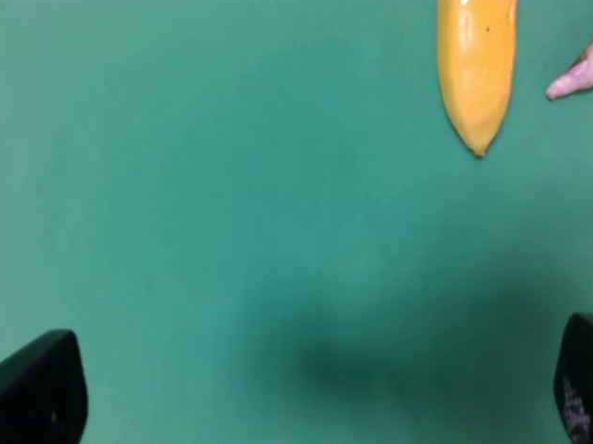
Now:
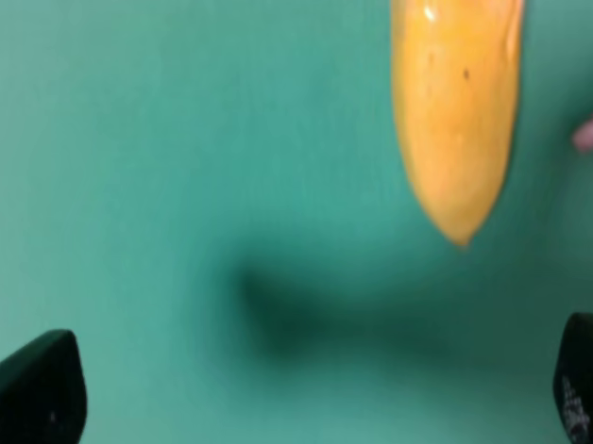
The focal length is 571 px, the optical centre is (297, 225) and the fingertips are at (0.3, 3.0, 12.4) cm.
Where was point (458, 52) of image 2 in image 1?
[483, 16]
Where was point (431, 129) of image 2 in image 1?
[466, 64]
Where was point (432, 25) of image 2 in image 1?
[467, 0]
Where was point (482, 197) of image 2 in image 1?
[496, 114]
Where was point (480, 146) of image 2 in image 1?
[496, 76]
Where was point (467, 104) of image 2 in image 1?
[489, 48]
